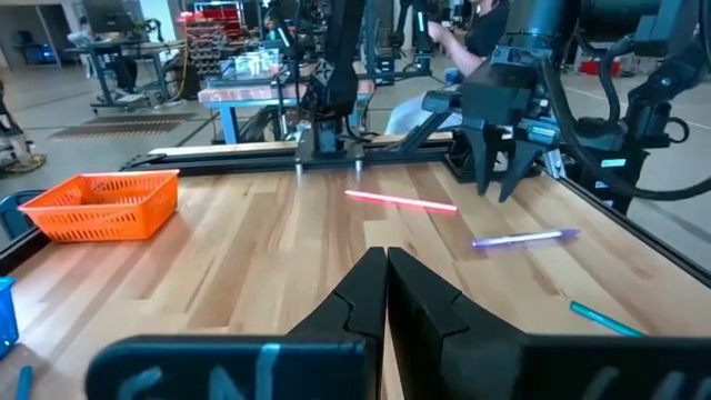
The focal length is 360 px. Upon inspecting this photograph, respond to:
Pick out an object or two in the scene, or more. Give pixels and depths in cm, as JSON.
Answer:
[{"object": "bright pink pen", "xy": [399, 200], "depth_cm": 53.2}]

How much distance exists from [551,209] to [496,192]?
0.267 ft

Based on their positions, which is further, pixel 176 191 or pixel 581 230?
pixel 176 191

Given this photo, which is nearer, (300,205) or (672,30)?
(672,30)

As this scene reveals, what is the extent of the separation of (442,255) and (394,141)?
364 mm

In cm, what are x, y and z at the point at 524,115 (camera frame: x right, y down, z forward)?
(16.1, -8.5, 34.6)

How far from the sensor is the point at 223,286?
375 mm

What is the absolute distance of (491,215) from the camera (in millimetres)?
484

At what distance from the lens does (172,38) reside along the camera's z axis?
450.7 centimetres

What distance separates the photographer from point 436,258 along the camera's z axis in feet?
1.323

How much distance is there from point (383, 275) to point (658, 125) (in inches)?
32.07

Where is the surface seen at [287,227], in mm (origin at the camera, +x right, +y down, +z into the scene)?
(-94, 32, 480)

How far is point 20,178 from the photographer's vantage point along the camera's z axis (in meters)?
2.904

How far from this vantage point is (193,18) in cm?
439.3

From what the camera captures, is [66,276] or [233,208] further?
[233,208]

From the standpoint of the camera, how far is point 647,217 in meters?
1.986

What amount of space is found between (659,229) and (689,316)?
2.039 meters

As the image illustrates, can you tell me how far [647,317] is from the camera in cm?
31.1
